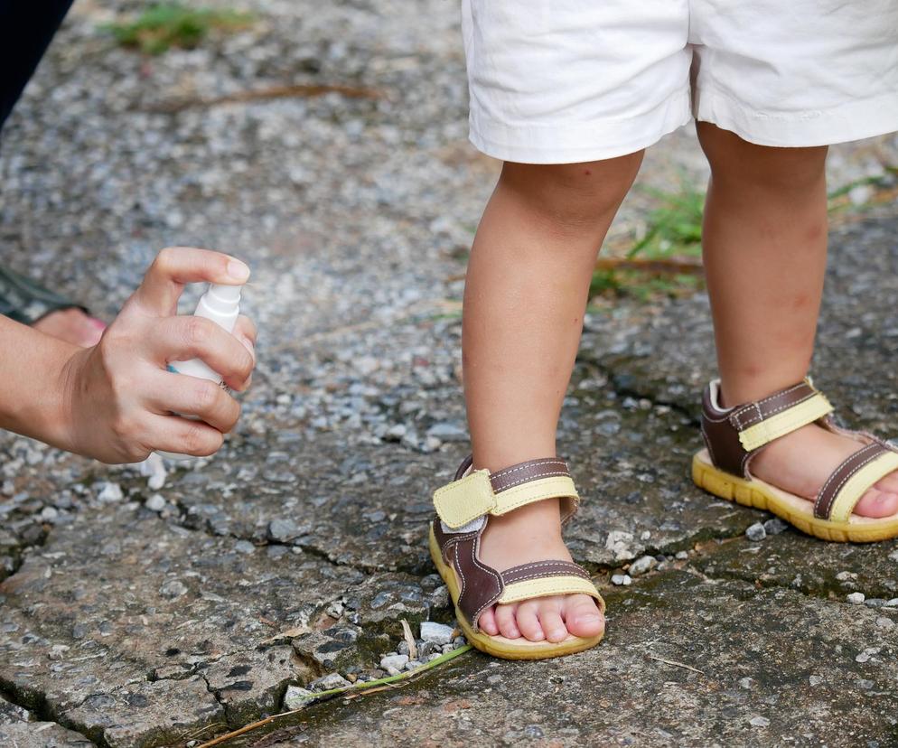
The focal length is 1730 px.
Question: How far off is the spot at pixel (365,317) from the insect repellent bottle at (225,319)?
Answer: roughly 57.7 centimeters

Question: Which has the lower depth value, the brown sandal at (515,581) or the spot at pixel (365,317)?
Answer: That would be the brown sandal at (515,581).

Question: Looking at this photo, is the insect repellent bottle at (225,319) or the spot at pixel (168,571) farther from where the picture was taken?
Answer: Farther: the spot at pixel (168,571)

Question: Measure the brown sandal at (515,581) to the spot at pixel (446,556), straight line.
Answer: Around 5.9 centimeters, point to point.

Question: I'd like to know the distance between the spot at pixel (604,156) and the spot at pixel (168,571).
Answer: Estimated: 35.2 centimeters.

Question: What's the camera depth reading for the spot at pixel (604,156)?
Answer: It's about 87.0 centimeters away.

Question: Compute the depth of the spot at pixel (446,556) in camera coordinates.
Answer: The depth is 95.4 centimeters.

